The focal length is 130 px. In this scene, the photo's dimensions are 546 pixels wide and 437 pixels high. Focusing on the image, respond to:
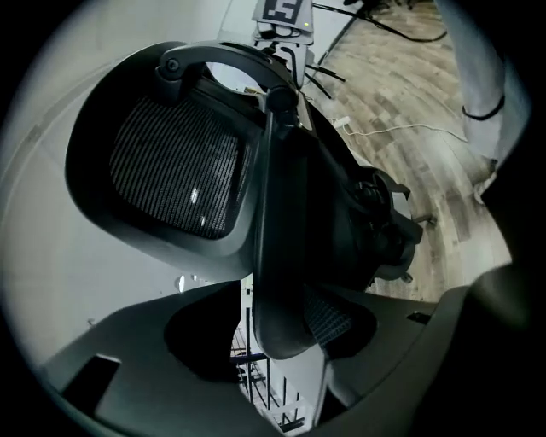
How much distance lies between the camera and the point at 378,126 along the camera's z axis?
2.590 ft
